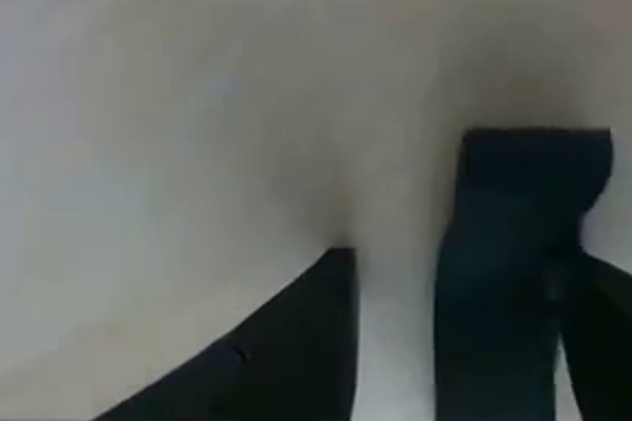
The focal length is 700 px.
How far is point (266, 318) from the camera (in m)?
0.079
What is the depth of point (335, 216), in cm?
10.4
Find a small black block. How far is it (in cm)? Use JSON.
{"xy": [503, 292], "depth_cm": 10.3}
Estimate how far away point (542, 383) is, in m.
0.109
